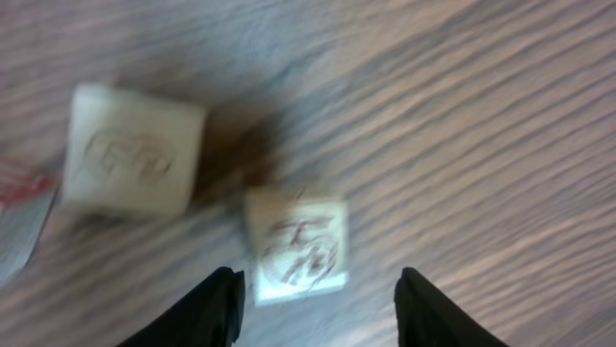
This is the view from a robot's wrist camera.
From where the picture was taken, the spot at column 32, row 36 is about 9.5 cm away.
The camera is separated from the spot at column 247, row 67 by 11.1 cm.
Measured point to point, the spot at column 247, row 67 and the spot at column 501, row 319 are 18.2 cm apart.
